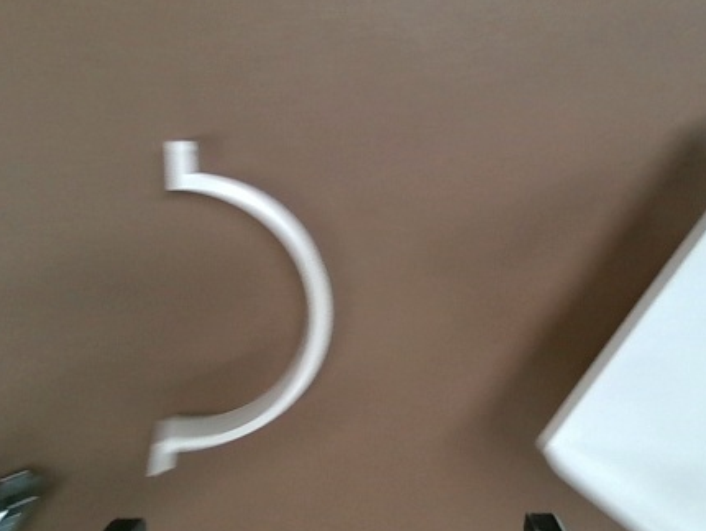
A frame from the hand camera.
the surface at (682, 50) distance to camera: 39.3 centimeters
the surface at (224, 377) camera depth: 39.2 centimeters
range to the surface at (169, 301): 37.8 centimeters
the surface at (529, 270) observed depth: 40.8 centimeters
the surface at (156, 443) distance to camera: 39.3 centimeters
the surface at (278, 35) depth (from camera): 35.7 centimeters
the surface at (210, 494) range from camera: 40.7 centimeters
